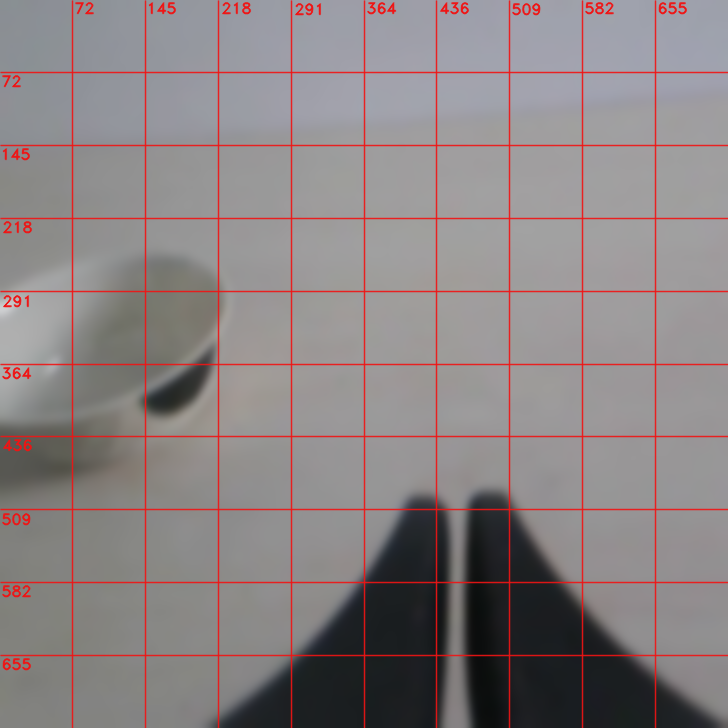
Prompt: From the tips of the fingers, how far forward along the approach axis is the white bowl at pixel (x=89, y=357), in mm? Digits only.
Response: 283

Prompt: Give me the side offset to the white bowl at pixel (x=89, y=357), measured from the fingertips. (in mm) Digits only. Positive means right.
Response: -187

